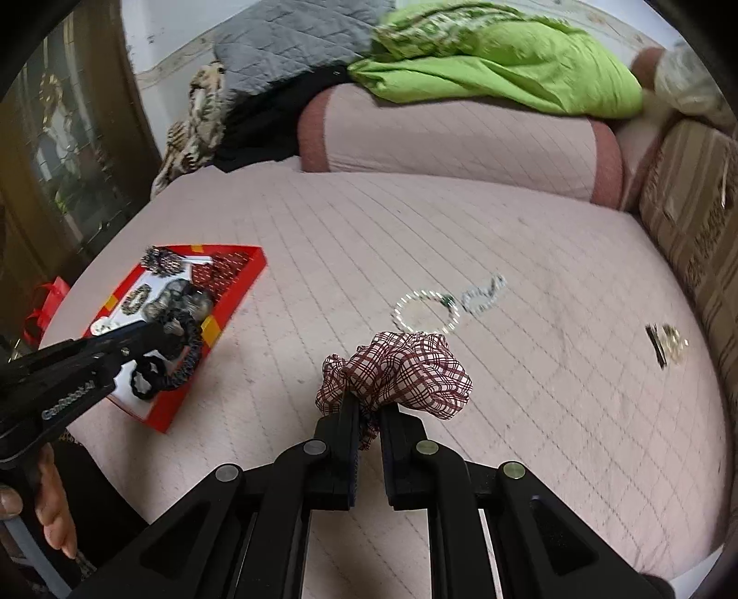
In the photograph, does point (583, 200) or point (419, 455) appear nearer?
point (419, 455)

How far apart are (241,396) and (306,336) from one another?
9.1 cm

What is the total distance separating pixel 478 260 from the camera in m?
0.34

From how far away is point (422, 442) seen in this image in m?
0.08

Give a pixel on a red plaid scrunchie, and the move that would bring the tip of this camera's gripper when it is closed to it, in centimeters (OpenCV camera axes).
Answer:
(406, 373), offset (1.5, -1.5, -2.2)

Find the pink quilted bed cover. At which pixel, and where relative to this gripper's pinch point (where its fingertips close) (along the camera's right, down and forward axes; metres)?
[415,231], offset (0.073, -0.161, 0.261)

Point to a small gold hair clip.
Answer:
(667, 343)

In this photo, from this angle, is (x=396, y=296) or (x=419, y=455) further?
(x=396, y=296)

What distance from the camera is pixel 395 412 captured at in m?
0.10

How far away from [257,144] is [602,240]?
0.85 m

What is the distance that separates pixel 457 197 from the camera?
0.45 meters

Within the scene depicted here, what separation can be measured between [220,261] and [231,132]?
0.60 meters

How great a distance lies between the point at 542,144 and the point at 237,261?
0.62m

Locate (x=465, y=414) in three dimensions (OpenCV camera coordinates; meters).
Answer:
(0.085, 0.081, 0.218)

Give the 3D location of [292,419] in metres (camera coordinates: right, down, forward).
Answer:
(-0.062, 0.087, 0.228)

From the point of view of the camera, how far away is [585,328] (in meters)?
0.25

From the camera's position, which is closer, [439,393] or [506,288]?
[439,393]

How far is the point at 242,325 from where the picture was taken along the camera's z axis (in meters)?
0.30

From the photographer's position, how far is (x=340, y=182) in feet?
1.76

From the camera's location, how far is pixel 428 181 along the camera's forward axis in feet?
1.65
